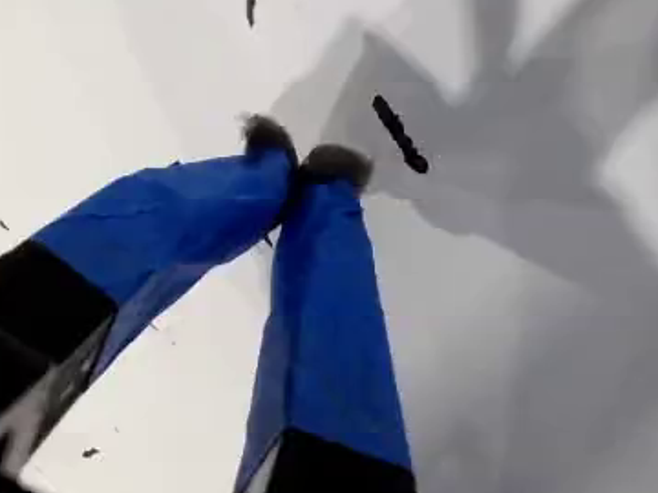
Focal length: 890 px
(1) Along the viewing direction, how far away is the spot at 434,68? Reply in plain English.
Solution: Roughly 15.3 centimeters from the viewpoint.
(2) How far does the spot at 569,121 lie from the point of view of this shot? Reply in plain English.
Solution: About 14.2 centimeters from the camera.
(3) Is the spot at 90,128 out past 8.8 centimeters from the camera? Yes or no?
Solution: Yes
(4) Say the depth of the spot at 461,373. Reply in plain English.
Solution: I'd estimate 16.6 centimeters.
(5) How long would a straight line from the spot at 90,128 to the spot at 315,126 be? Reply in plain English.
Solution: Looks like 6.8 centimeters.
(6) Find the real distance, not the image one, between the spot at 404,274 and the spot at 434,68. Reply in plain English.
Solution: approx 3.8 centimeters
